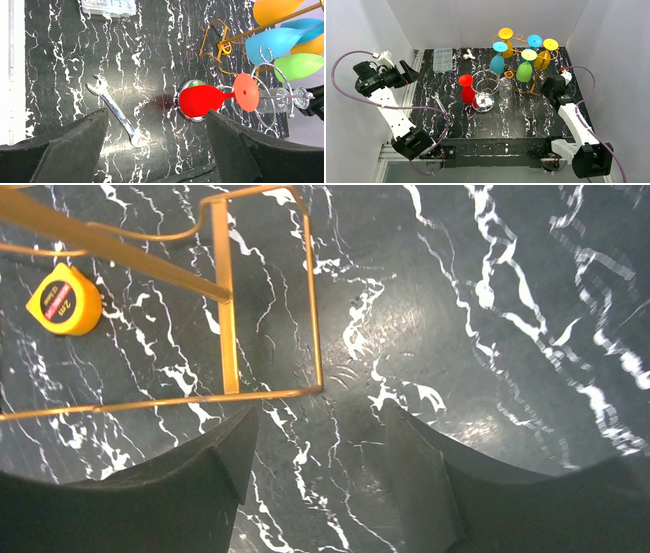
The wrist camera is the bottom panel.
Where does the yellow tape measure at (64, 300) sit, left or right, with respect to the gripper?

The answer is left.

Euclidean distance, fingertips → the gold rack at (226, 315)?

Around 126 millimetres to the gold rack at (226, 315).

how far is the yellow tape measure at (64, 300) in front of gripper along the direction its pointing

163 millimetres in the pointing direction.

